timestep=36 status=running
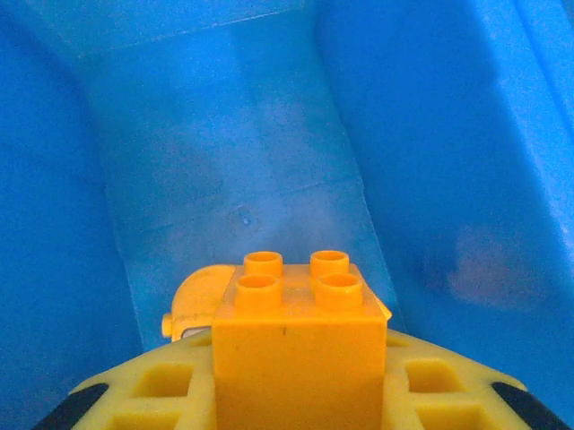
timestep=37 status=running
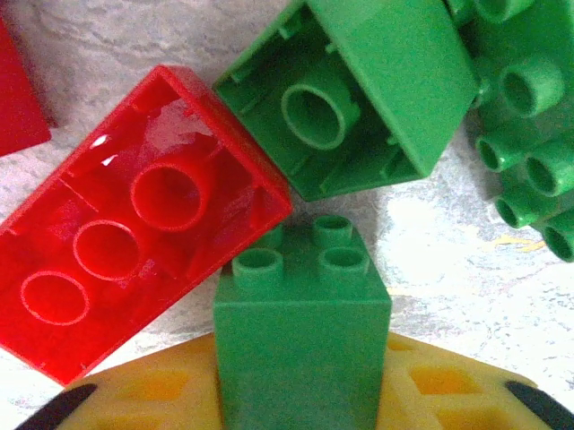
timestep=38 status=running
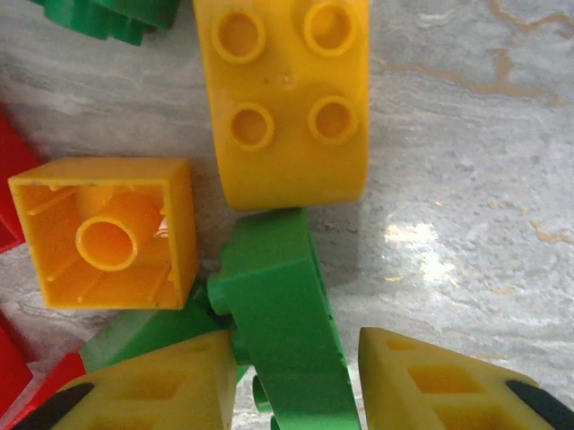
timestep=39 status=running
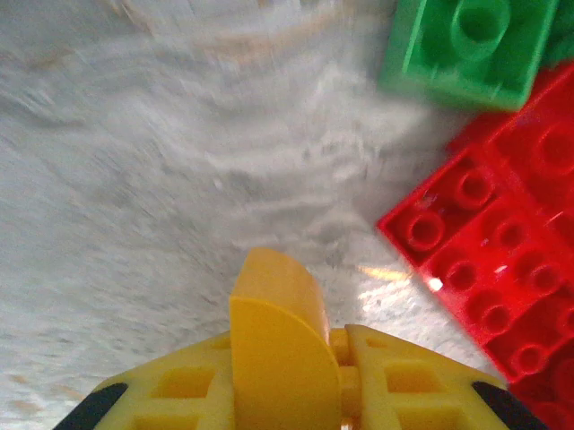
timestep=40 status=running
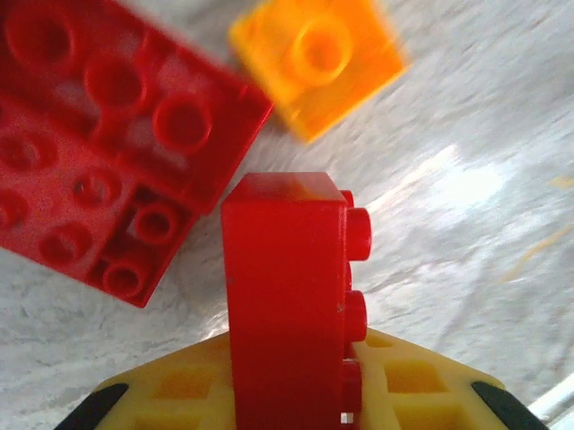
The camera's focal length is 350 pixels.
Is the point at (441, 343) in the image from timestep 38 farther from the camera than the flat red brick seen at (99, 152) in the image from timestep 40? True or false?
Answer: true
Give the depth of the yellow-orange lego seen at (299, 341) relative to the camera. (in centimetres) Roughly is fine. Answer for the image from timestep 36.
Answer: 6
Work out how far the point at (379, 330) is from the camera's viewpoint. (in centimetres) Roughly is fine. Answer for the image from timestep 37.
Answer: 6
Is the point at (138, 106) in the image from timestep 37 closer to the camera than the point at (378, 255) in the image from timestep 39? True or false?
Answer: true
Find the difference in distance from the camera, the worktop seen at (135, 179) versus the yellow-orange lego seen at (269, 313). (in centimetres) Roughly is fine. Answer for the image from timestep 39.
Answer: 4
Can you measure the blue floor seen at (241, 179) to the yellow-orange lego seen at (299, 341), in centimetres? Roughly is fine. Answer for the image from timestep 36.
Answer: 13
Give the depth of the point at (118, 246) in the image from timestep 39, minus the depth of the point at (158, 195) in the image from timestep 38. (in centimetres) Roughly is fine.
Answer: 2
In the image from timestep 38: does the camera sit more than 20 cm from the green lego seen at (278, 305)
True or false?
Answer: false
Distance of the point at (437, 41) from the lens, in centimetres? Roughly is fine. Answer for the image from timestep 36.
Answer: 9
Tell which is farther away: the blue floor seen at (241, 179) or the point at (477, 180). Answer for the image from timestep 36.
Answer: blue floor seen at (241, 179)
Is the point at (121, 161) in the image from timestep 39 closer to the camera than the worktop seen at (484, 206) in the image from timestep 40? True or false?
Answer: true
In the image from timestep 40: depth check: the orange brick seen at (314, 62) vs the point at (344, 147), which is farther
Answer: point at (344, 147)
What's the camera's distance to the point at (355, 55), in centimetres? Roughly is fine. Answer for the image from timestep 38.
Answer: 7
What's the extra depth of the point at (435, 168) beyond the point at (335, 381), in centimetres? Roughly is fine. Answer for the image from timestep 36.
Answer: 5
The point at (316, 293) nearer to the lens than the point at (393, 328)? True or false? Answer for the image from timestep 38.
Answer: true
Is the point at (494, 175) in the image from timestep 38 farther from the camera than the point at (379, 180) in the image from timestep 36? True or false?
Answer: false
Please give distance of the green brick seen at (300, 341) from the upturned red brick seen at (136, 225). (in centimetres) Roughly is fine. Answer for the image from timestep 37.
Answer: 4
